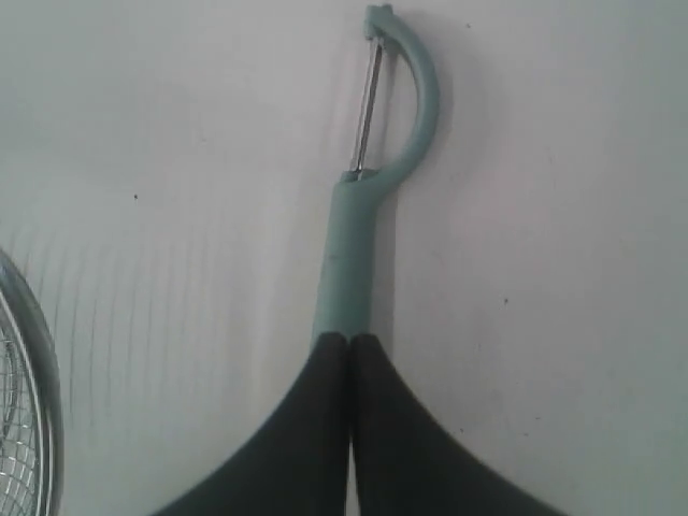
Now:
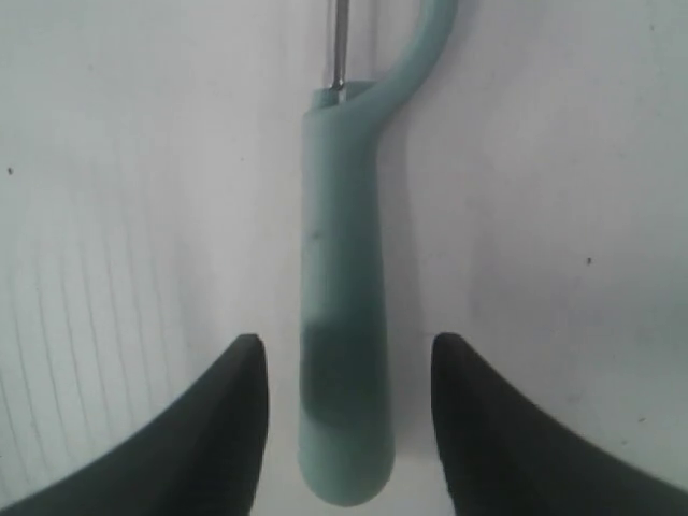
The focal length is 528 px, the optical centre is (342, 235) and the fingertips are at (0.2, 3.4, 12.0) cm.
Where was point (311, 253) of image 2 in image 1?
[329, 268]
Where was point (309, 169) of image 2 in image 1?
[333, 218]
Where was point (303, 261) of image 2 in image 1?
[322, 278]
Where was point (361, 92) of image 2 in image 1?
[372, 175]
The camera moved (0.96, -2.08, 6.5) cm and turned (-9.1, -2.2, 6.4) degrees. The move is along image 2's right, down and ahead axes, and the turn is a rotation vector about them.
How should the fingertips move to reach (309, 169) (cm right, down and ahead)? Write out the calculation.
Match in image 1: (333, 218)
Lens distortion: small
Corrected for the turn = (333, 218) rotated by (9.1, 2.2, -6.4) degrees = (347, 133)
Disparity in x = 347 - 309 = 38 px
Pixels from centre = 347 - 342 = 5 px
Depth = (focal length * move right - pixels from centre * move ahead) / disparity = (528 * 0.96 - 5 * 6.5) / 38 = (506.88 - 32.5) / 38 = 474.38 / 38 = 12.5 cm
Right of the camera = (x - centre x) * depth / focal length = (309 - 342) * 12.5 / 528 = -0.8 cm
Down from the camera = (y - centre y) * depth / focal length = (169 - 235) * 12.5 / 528 = -1.6 cm
Offset = (right, down, depth) - fingertips = (-0.8, -1.6, 12.5) - (0.2, 3.4, 12.0) = (-1.0, -5.0, 0.5) cm
Between the fingers? no
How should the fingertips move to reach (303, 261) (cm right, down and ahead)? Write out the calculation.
Match in image 1: (322, 278)
Lens distortion: small
Corrected for the turn = (322, 278) rotated by (9.1, 2.2, -6.4) degrees = (343, 195)
Disparity in y = 195 - 261 = -66 px
Pixels from centre = 195 - 235 = -40 px
Depth = (focal length * move down - pixels from centre * move ahead) / disparity = (528 * (-2.08) - (-40) * 6.5) / (-66) = (-1098.24 - (-260)) / (-66) = -838.24 / (-66) = 12.7 cm
Right of the camera = (x - centre x) * depth / focal length = (303 - 342) * 12.7 / 528 = -0.9 cm
Down from the camera = (y - centre y) * depth / focal length = (261 - 235) * 12.7 / 528 = 0.6 cm
Offset = (right, down, depth) - fingertips = (-0.9, 0.6, 12.7) - (0.2, 3.4, 12.0) = (-1.1, -2.8, 0.7) cm
Between the fingers? no
